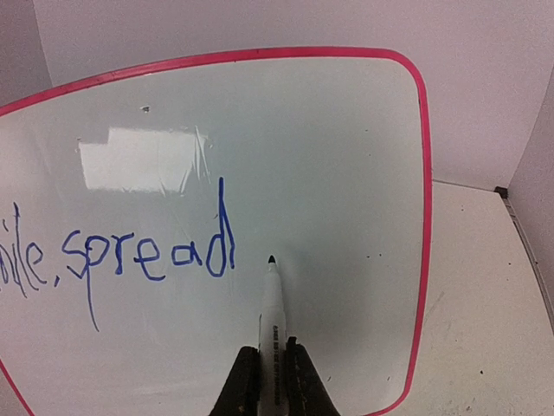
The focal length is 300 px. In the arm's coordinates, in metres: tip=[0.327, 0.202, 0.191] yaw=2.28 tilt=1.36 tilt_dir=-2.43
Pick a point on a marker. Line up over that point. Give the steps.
Marker: at (272, 405)
Spot straight below the gripper: (277, 358)
Gap right in the picture ≈ -0.001 m
Gap up in the picture ≈ -0.020 m
Picture right, in the arm's axes = (cos(yaw), sin(yaw)) = (cos(2.28), sin(2.28)) = (-0.651, 0.759)
Picture up, in the arm's axes = (-sin(yaw), cos(yaw)) = (-0.759, -0.651)
Move = gap right * picture right + gap up * picture up = -0.001 * (-0.651, 0.759) + (-0.020) * (-0.759, -0.651) = (0.016, 0.012) m
New position = tip + move = (0.327, 0.202) + (0.016, 0.012) = (0.343, 0.214) m
Distance to move = sqrt(0.016^2 + 0.012^2) = 0.02000 m
Already lined up (within 0.02 m)? 0.02000 >= 0.02, so no
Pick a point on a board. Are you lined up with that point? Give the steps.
Board: at (154, 179)
Spot straight below the gripper: (277, 358)
Gap right in the picture ≈ -0.062 m
Gap up in the picture ≈ 0.085 m
Picture right, in the arm's axes = (cos(yaw), sin(yaw)) = (cos(2.28), sin(2.28)) = (-0.651, 0.759)
Picture up, in the arm's axes = (-sin(yaw), cos(yaw)) = (-0.759, -0.651)
Move = gap right * picture right + gap up * picture up = -0.062 * (-0.651, 0.759) + 0.085 * (-0.759, -0.651) = (-0.024, -0.102) m
New position = tip + move = (0.327, 0.202) + (-0.024, -0.102) = (0.303, 0.100) m
Distance to move = sqrt((-0.024)^2 + (-0.102)^2) = 0.105 m
Lined up (within 0.02 m)? 0.105 >= 0.02, so no
